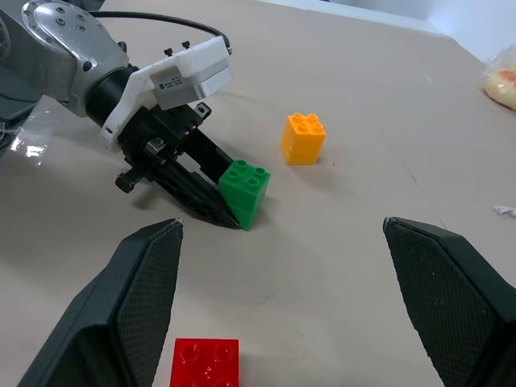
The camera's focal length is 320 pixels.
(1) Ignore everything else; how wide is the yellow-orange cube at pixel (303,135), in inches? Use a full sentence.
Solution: To fit around the yellow-orange cube at pixel (303,135), the fingers should spread 1.5 inches.
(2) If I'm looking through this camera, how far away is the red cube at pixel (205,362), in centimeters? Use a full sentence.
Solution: The red cube at pixel (205,362) is at a depth of 14.5 centimeters.
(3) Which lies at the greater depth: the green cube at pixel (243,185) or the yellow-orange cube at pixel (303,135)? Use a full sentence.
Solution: When the green cube at pixel (243,185) and the yellow-orange cube at pixel (303,135) are compared by camera distance, the farther is the yellow-orange cube.
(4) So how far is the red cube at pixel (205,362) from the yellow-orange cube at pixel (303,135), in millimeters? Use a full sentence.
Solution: Going straight from the red cube at pixel (205,362) to the yellow-orange cube at pixel (303,135) covers 210 millimeters.
